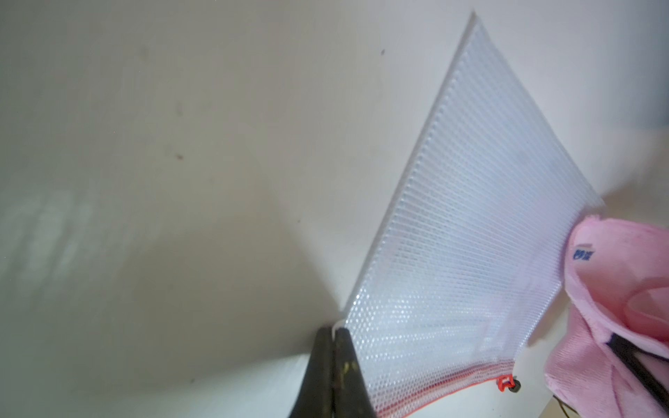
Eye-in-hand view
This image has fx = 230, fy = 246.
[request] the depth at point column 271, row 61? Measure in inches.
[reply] 2.2 inches.
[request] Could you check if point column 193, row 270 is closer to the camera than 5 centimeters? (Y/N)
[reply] N.
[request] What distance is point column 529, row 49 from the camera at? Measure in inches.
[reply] 3.8 inches.
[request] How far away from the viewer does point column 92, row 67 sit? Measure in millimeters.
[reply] 44 millimeters.
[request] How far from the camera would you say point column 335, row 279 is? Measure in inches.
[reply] 3.5 inches.
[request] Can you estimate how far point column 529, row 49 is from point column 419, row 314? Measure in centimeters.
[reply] 12.0 centimeters.
